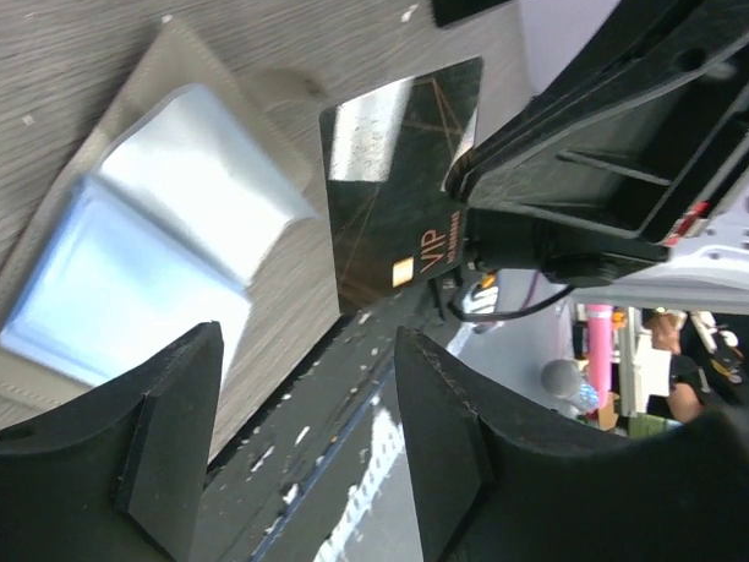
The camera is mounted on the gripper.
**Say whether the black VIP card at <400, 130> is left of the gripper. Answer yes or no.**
no

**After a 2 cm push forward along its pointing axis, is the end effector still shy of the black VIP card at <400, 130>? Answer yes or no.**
yes

